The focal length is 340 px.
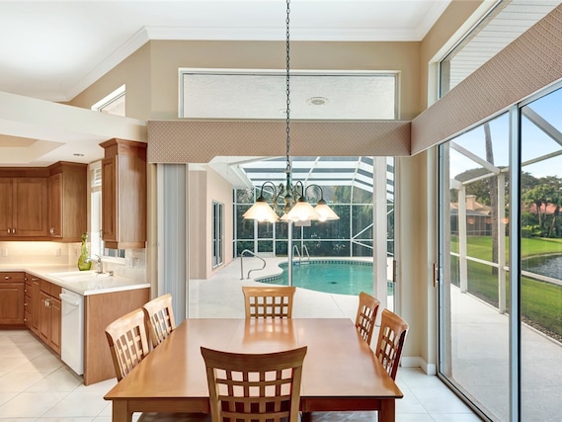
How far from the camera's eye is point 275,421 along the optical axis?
4.92 feet

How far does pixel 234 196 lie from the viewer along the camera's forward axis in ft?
13.3

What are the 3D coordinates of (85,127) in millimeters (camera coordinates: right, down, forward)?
(-1801, -764, 3126)

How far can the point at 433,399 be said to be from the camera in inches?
113

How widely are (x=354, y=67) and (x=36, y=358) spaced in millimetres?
4696

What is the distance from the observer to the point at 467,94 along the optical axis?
2.44 metres

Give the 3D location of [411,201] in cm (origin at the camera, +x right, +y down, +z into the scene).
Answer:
(137, -10, 352)

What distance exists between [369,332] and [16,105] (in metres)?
3.28

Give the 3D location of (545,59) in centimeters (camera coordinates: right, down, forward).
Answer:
(140, -80, 176)

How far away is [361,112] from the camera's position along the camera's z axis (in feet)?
11.7

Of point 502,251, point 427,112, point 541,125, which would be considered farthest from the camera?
point 427,112

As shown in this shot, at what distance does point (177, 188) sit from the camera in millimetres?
3519

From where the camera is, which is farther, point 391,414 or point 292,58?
point 292,58

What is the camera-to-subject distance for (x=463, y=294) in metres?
2.96

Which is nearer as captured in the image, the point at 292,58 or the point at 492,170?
the point at 492,170

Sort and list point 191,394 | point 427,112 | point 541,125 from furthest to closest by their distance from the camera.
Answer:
point 427,112 → point 541,125 → point 191,394

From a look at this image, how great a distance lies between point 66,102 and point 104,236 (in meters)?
2.61

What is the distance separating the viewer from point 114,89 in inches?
158

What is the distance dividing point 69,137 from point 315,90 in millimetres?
2512

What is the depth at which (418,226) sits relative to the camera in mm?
3502

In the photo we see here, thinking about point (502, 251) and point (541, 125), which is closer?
point (541, 125)

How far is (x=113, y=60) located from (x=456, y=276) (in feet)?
14.4

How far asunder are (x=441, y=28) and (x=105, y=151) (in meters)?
3.51
